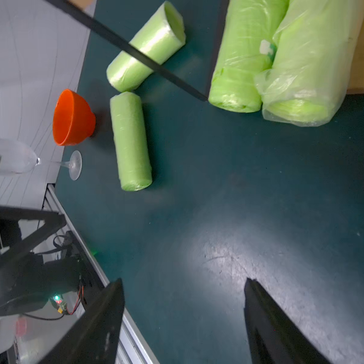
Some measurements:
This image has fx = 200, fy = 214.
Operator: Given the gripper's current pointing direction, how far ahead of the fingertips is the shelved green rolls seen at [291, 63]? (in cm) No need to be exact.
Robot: 10 cm
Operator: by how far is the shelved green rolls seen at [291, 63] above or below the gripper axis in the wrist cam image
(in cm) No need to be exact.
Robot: 9 cm up
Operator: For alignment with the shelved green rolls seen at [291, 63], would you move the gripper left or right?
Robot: right
